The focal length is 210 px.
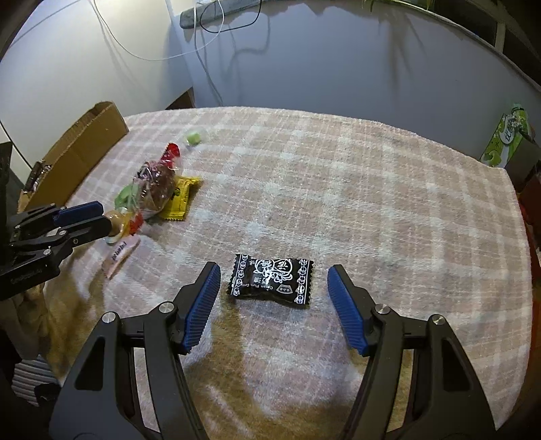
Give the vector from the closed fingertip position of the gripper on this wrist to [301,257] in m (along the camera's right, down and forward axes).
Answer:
(0.018, -0.008, 0.005)

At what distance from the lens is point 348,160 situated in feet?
0.576

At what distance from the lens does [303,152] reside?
0.187 m

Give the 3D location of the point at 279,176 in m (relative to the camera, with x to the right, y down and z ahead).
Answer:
(0.006, -0.031, 0.174)

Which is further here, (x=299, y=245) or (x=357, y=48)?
(x=357, y=48)

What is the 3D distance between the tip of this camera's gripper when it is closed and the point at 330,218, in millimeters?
55

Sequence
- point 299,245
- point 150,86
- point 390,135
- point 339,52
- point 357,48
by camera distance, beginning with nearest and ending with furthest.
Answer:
1. point 299,245
2. point 390,135
3. point 357,48
4. point 339,52
5. point 150,86

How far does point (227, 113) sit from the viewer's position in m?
0.244

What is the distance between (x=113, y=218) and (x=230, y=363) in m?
0.163

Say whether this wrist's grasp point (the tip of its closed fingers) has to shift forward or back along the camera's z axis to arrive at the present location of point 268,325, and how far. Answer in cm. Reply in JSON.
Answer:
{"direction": "back", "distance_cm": 1.8}

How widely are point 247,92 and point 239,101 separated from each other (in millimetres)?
54

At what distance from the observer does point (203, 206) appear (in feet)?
0.546

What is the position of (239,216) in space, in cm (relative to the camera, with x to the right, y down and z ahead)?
(-2.4, 0.2, 15.7)

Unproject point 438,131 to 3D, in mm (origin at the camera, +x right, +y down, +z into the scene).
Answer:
(544, -271, 478)

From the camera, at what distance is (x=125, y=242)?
15.1 cm

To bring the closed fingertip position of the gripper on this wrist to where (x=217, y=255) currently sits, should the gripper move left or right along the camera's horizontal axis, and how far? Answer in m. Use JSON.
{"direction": "left", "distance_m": 0.040}

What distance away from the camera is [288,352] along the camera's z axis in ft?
0.329

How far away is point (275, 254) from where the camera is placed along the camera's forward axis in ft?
0.451

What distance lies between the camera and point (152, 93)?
20.03 inches

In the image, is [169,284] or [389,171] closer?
[169,284]

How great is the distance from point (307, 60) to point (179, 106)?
1.704ft

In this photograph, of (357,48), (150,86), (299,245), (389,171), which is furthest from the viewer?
(150,86)

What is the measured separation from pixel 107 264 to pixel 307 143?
0.736 ft

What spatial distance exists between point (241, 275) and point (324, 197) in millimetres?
85

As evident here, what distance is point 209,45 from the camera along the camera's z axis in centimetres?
50.6

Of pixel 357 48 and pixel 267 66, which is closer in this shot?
pixel 357 48

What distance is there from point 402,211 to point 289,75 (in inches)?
23.24
